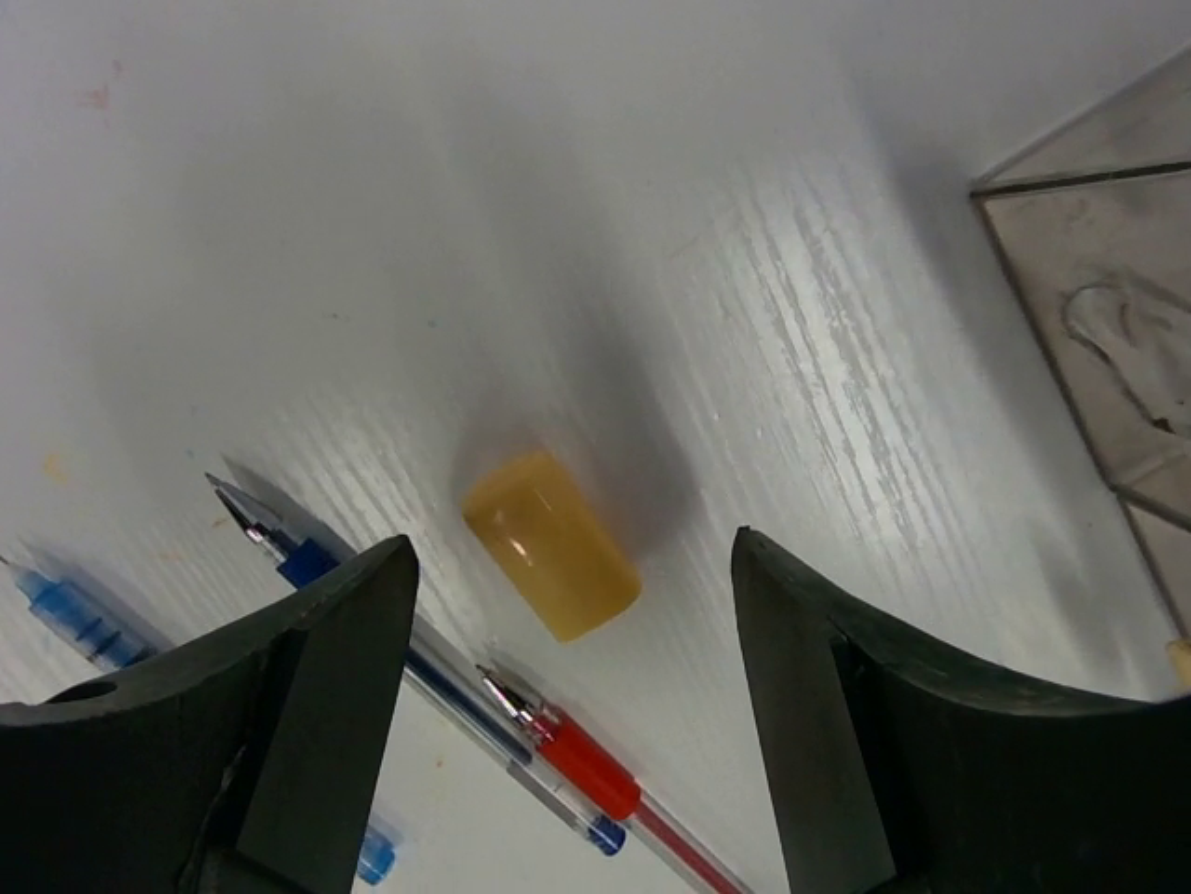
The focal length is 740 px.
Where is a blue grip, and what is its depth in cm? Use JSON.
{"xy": [307, 563], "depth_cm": 16.6}
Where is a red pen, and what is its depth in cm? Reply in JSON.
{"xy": [561, 740], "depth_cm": 18.1}
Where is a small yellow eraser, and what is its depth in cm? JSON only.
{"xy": [531, 516], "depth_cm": 15.5}
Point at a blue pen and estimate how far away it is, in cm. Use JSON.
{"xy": [64, 606], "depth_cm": 17.1}
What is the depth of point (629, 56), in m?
0.14
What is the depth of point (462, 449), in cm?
16.6
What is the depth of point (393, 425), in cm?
16.4
